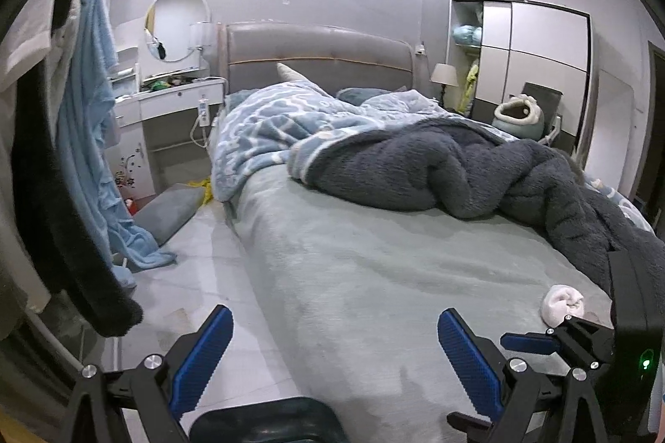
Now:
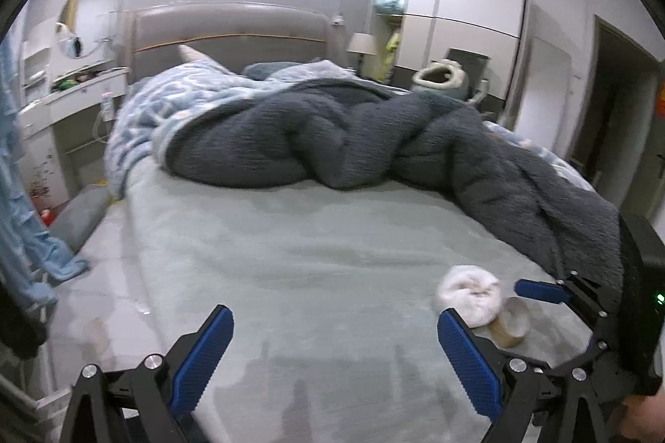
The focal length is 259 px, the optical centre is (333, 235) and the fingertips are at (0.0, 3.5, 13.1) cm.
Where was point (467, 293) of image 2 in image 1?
[564, 304]
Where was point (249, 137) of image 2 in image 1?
[398, 166]
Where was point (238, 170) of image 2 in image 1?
[387, 194]
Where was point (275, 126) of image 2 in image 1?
[423, 160]
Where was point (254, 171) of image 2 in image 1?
[400, 196]
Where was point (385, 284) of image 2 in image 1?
[509, 296]
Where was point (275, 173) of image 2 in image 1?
[416, 200]
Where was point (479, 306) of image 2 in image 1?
[571, 313]
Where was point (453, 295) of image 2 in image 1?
[555, 305]
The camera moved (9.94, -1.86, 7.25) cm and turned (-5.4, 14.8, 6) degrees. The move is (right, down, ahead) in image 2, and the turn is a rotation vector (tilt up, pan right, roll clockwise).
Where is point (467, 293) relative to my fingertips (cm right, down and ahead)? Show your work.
In image 1: (564, 304)
Lens distortion: too large to triangulate
Estimated depth ≈ 20.1 cm
Right of the camera ≈ 11.7 cm
Down from the camera ≈ 5.1 cm
From the fingertips = (right, down, depth) - fingertips = (11.7, 5.1, 20.1) - (0.0, 3.5, 13.1) = (11.7, 1.6, 7.0) cm
If I closed now, would that point be between the fingertips? no
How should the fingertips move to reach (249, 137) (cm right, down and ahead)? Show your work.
In image 1: (398, 166)
Lens distortion: too large to triangulate
Estimated depth ≈ 31.2 cm
Right of the camera ≈ -11.2 cm
Down from the camera ≈ -13.1 cm
From the fingertips = (right, down, depth) - fingertips = (-11.2, -13.1, 31.2) - (0.0, 3.5, 13.1) = (-11.2, -16.6, 18.1) cm
If I closed now, would that point be between the fingertips? no
